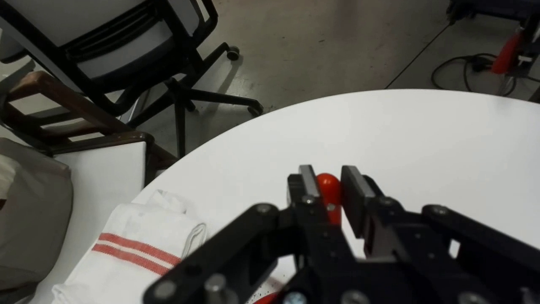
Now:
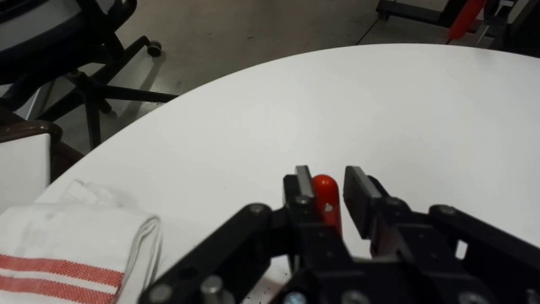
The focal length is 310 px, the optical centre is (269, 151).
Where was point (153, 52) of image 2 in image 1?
[232, 56]
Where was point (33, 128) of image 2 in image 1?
[135, 137]
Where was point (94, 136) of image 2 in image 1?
[180, 131]
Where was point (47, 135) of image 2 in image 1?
[144, 143]
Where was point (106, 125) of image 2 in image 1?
[190, 121]
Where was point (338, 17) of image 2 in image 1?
[415, 16]
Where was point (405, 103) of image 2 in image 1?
[412, 146]
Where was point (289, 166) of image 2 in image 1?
hidden
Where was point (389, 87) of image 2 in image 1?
[401, 129]
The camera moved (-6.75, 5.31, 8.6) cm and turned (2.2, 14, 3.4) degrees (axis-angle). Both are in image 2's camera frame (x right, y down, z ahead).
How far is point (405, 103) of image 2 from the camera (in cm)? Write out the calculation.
Match in image 1: (412, 146)
Lens distortion: small
Corrected for the turn = (412, 146) rotated by (-2.2, -14, -3.4) degrees = (328, 152)
Parallax in x = 328 - 405 = -77 px
Pixels from centre = 328 - 269 = 59 px
Depth = (focal length * move right - pixels from centre * move ahead) / parallax = (310 * (-6.75) - 59 * 8.6) / (-77) = (-2092.5 - 507.4) / (-77) = -2599.9 / (-77) = 33.8 cm
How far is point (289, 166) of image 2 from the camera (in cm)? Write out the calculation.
Match in image 1: hidden, so can't triangulate
Depth by eye ~ 31.1 cm
